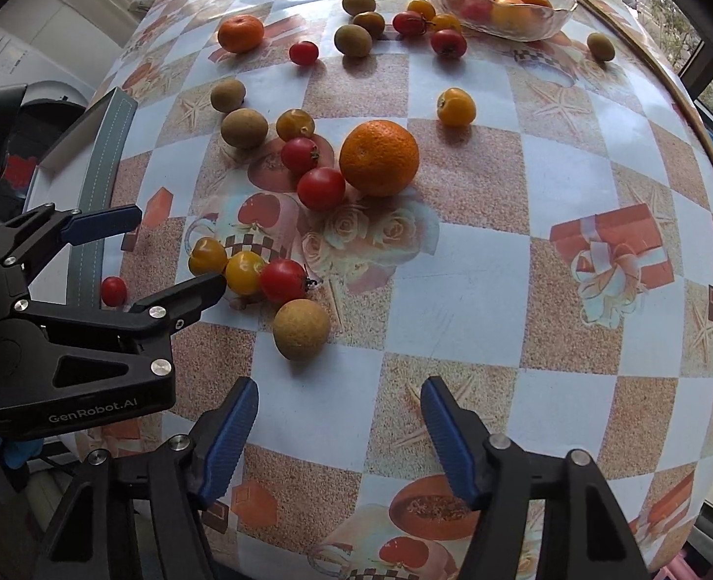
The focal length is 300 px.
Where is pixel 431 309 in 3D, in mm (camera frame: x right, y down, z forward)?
(34, 9, 134)

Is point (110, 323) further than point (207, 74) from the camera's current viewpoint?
No

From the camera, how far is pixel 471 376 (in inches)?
4.99

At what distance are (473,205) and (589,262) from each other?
70 millimetres

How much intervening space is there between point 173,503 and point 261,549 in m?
0.13

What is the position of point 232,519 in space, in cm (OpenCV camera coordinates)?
(-7.2, 13.6, 13.0)

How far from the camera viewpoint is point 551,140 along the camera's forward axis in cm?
13.2

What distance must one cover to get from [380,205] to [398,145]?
0.04 m

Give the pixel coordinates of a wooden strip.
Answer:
(668, 83)

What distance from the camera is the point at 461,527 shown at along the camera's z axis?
4.44 inches

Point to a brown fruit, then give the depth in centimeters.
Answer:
[302, 331], 12.3 centimeters

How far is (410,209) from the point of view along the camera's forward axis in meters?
0.14

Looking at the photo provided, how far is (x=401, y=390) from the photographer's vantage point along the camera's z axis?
13.1 centimetres

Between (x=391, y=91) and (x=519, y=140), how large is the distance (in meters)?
0.08

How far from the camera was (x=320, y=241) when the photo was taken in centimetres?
14.7

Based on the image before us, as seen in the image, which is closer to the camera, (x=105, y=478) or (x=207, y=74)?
(x=105, y=478)

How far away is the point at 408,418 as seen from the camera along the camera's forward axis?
0.13 m

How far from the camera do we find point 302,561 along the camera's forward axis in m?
0.12

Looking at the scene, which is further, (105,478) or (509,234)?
(509,234)
